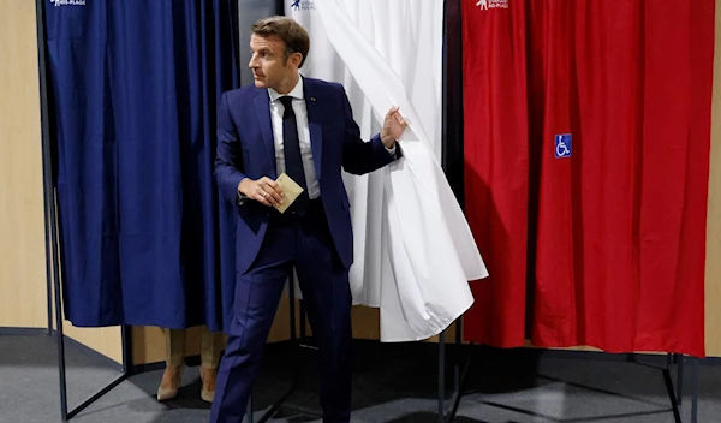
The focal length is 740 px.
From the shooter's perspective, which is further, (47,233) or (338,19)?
(47,233)

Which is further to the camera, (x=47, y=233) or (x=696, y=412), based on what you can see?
(x=47, y=233)

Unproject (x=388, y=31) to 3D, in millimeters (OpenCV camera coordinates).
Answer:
(103, -653, 2695)

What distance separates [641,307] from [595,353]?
0.98m

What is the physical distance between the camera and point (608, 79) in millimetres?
2600

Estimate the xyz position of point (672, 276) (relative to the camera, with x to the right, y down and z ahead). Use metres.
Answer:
(1.09, 0.23, 2.60)

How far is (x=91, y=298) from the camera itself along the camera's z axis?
9.32 ft

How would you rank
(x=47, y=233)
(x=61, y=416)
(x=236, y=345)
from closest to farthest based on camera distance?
1. (x=236, y=345)
2. (x=61, y=416)
3. (x=47, y=233)

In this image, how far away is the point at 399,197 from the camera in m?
2.52

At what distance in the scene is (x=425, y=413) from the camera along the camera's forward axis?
9.73 feet

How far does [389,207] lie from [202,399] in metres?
1.23

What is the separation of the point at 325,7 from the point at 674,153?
1.30m

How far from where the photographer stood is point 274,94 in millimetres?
2463

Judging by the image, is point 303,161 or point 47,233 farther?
point 47,233

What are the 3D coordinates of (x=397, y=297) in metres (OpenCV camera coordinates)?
(0.13, 0.31, 2.67)

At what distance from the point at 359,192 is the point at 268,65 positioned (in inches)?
26.8

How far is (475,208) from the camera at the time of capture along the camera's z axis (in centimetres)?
276

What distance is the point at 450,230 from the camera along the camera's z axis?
2.55m

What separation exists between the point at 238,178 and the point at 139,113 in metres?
0.60

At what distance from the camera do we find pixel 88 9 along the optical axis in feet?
9.00

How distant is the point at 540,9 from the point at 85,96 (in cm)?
171

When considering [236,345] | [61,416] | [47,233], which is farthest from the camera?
[47,233]

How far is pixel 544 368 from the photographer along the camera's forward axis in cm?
346
